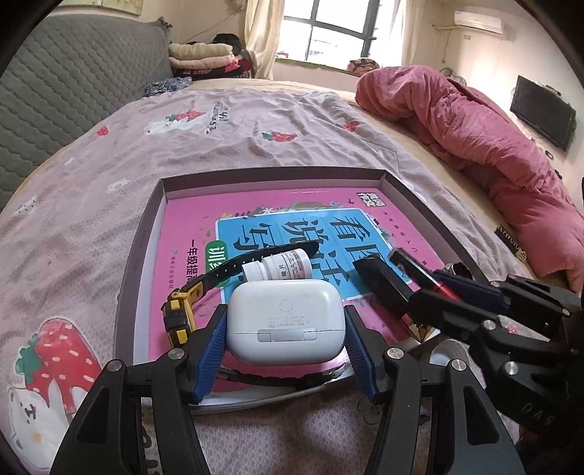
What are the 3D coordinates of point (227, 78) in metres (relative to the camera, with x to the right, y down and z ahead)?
(-0.442, -1.261, 1.252)

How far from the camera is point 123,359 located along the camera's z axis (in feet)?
0.306

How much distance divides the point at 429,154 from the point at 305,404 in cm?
77.1

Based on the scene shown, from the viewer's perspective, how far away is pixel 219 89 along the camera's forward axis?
2.220 feet

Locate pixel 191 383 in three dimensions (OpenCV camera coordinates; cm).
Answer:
(-3.4, 4.6, 6.4)

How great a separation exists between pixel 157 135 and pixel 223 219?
33.6 cm

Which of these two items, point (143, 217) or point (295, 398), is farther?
point (143, 217)

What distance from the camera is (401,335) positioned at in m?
0.149

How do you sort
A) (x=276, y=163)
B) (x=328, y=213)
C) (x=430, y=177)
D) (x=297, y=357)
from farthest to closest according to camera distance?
(x=430, y=177) → (x=276, y=163) → (x=328, y=213) → (x=297, y=357)

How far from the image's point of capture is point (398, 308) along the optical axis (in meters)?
0.150

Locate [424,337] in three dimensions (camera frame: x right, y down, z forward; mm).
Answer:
(99, 63, 134)

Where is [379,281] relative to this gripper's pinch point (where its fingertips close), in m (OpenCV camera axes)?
(0.071, -0.011, 0.034)

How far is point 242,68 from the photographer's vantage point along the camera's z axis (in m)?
1.380

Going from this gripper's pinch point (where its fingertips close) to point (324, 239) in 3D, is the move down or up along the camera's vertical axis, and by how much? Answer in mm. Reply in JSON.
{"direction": "up", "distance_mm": 46}

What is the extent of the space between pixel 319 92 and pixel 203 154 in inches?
30.54

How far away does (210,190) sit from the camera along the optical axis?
0.244 m

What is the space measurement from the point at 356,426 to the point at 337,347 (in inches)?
3.03

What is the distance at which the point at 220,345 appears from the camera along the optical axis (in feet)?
0.310

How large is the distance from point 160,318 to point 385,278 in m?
0.170

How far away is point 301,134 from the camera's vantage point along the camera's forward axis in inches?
17.02

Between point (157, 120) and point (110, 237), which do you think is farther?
point (157, 120)

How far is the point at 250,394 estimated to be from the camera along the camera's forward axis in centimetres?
11.2

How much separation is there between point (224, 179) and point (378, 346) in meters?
0.231

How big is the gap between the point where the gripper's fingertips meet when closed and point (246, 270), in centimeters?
4.0

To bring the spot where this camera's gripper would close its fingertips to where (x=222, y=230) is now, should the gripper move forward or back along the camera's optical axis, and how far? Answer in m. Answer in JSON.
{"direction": "forward", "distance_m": 0.079}

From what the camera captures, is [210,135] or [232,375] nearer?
[232,375]

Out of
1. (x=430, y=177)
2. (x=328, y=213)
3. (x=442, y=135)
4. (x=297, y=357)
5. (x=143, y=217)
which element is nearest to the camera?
(x=297, y=357)
